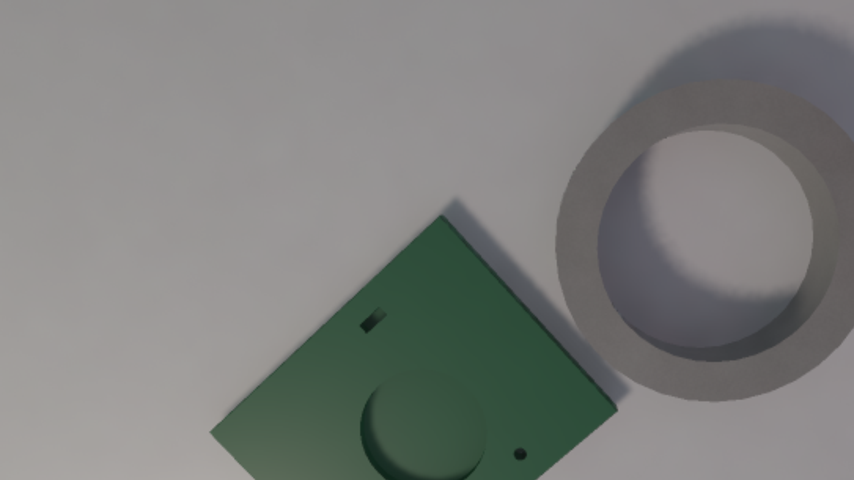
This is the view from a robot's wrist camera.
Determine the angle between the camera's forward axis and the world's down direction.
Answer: 10 degrees
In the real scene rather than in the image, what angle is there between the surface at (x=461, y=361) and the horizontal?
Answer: 0 degrees
